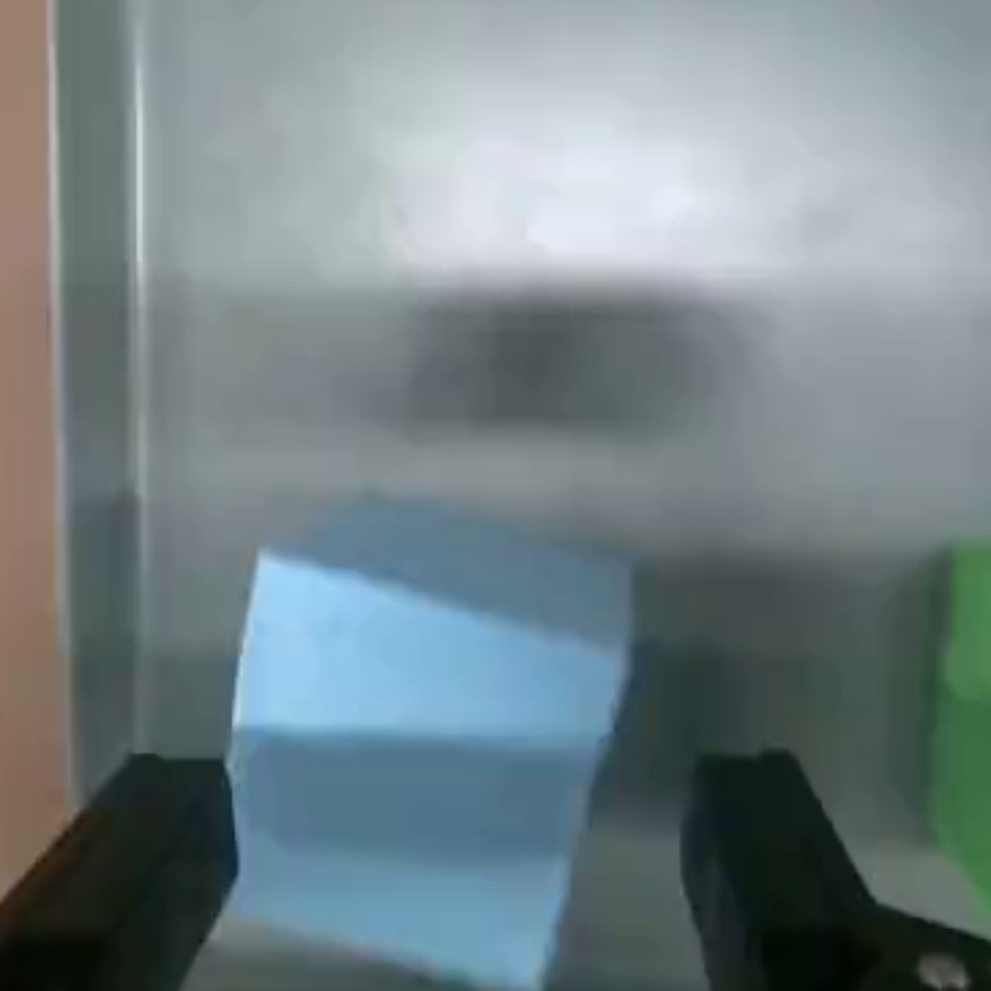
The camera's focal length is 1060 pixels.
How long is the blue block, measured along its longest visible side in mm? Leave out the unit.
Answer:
79
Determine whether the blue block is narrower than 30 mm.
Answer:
no
